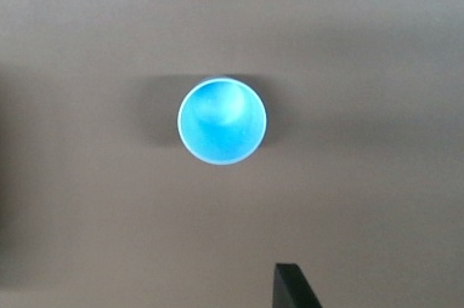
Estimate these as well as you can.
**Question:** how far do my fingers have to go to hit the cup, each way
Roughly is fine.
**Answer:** 7 cm to the right, 3 cm up, 33 cm forward

